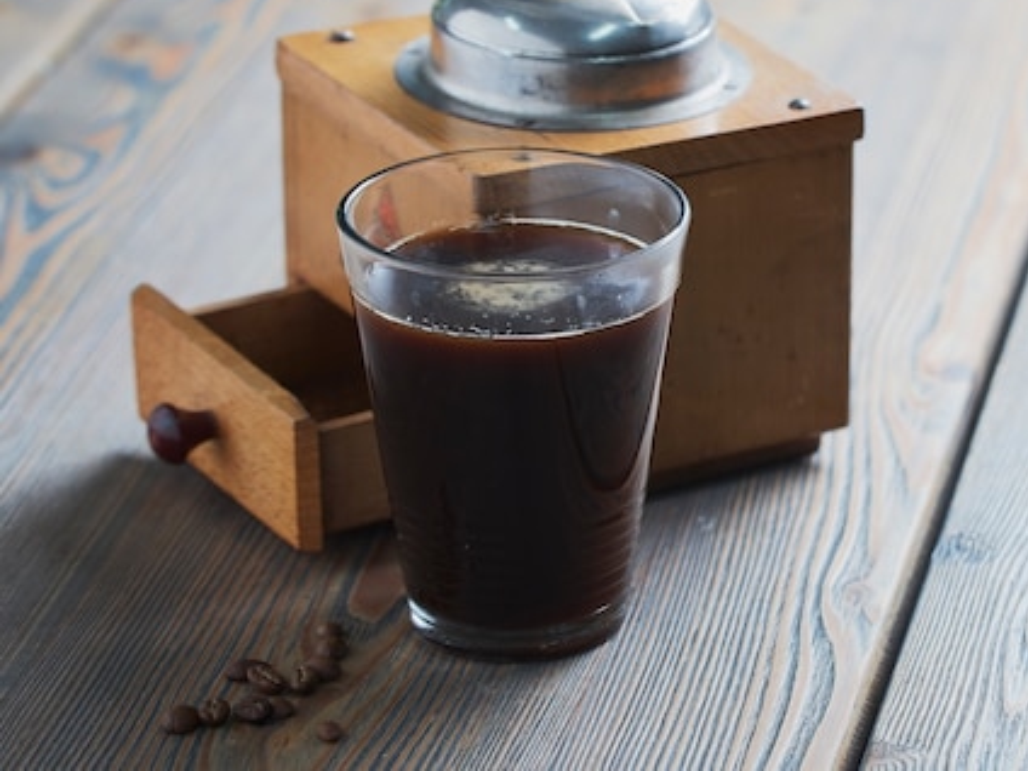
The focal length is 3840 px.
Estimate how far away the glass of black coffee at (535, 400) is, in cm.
96.7
